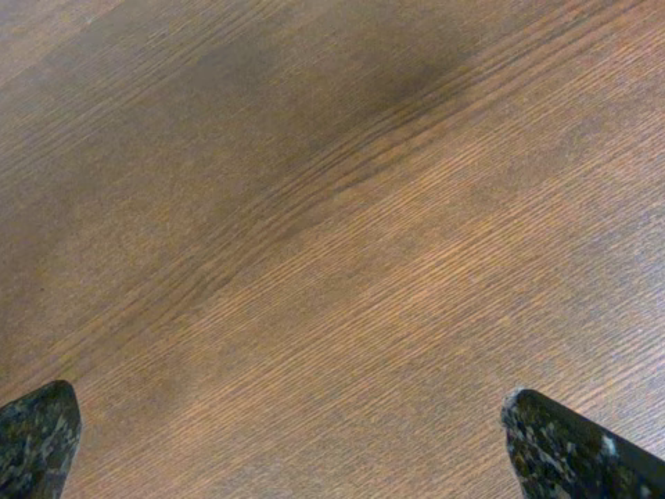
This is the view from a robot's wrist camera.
Which is farther away in this picture, the point at (618, 462) or the point at (572, 183)? -> point at (572, 183)
How far is the point at (653, 194) from me, looking through this camera (m)? -> 0.264
How far from the camera would you say the point at (244, 470) is (m)? -> 0.254
How far is the point at (398, 229) from where the picture was taken (m)? -> 0.280
How far off is the point at (398, 229) from the point at (333, 416) (m)? -> 0.117
